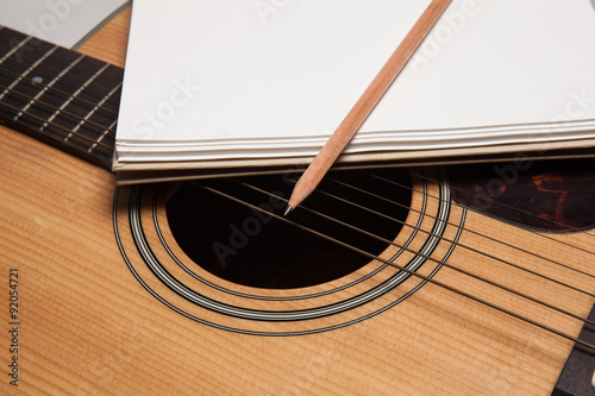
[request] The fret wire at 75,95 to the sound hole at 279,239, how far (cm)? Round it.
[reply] Close to 12 cm.
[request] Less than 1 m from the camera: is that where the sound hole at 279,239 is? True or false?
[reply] True
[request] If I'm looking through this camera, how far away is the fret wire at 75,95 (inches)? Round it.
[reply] Somewhere near 15 in.
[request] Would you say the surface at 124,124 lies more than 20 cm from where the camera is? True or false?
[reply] True
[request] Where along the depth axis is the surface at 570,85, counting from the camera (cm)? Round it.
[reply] The depth is 36 cm.
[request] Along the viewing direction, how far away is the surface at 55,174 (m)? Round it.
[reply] Approximately 0.37 m.
